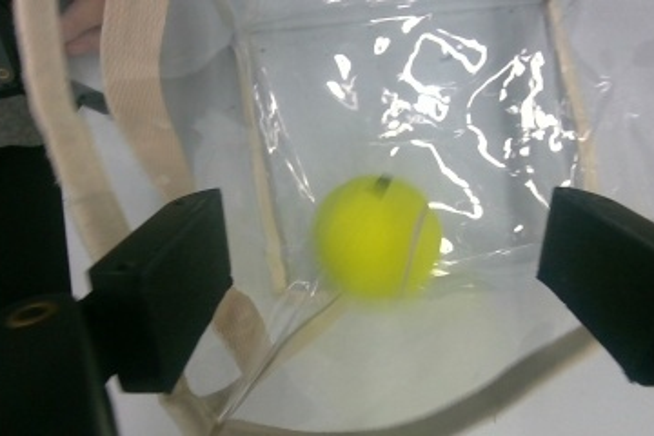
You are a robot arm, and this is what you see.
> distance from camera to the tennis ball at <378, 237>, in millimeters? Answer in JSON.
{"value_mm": 277}
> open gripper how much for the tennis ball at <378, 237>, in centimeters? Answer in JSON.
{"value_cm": 9.7}
